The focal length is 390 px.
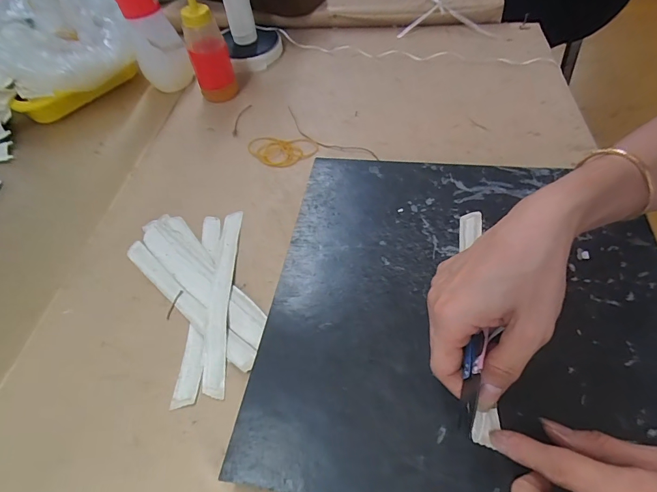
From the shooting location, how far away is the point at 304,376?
280mm

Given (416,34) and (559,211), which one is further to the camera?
(416,34)

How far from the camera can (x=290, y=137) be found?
1.574 ft

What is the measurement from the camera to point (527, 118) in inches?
18.37

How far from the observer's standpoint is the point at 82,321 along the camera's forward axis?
343 millimetres

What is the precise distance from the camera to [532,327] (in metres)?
0.219

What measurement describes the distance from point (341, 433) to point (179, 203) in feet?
0.958

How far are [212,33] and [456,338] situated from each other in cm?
46.8

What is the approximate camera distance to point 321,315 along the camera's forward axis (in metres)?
0.307

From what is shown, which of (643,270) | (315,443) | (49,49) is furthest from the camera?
(49,49)

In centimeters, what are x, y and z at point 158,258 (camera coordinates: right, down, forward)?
(-16.5, 1.2, 37.5)

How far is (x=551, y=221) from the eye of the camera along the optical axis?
0.737 feet

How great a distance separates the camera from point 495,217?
0.348 metres

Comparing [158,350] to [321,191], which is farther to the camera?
[321,191]

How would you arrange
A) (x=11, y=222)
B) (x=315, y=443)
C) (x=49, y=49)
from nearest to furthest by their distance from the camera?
1. (x=315, y=443)
2. (x=11, y=222)
3. (x=49, y=49)

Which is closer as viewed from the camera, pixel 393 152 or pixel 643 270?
pixel 643 270

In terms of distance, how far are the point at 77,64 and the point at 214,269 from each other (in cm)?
35.5

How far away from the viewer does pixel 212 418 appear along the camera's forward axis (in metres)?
0.286

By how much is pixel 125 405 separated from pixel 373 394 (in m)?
0.189

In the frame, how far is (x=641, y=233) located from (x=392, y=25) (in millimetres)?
496

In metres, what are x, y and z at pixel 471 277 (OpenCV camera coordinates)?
(0.086, 0.019, 0.233)

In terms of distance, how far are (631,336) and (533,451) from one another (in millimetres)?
127

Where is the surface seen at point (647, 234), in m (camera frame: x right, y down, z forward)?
(0.262, -0.009, 0.317)
